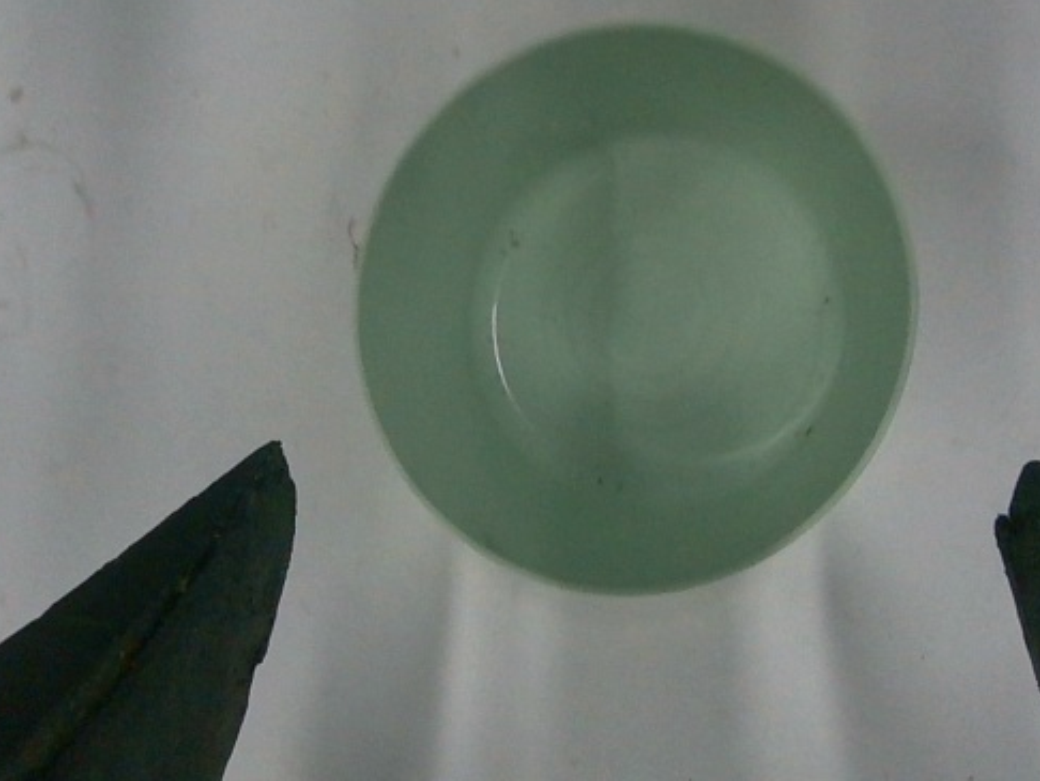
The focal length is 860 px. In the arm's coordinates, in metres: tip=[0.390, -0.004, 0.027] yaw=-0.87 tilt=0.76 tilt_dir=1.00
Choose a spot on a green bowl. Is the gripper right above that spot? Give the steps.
Green bowl: at (636, 287)
Spot straight below the gripper: (742, 465)
Gap right in the picture ≈ -0.026 m
Gap up in the picture ≈ 0.045 m
Picture right, in the arm's axes = (cos(yaw), sin(yaw)) = (cos(-0.87), sin(-0.87)) = (0.645, -0.764)
Picture up, in the arm's axes = (-sin(yaw), cos(yaw)) = (0.764, 0.645)
Move = gap right × picture right + gap up × picture up = -0.026 × (0.645, -0.764) + 0.045 × (0.764, 0.645) = (0.018, 0.049) m
New position = tip + move = (0.390, -0.004) + (0.018, 0.049) = (0.408, 0.045) m
Distance to move = √(0.018² + 0.049²) = 0.052 m
Lined up (within 0.02 m)? 0.052 ≥ 0.02, so no
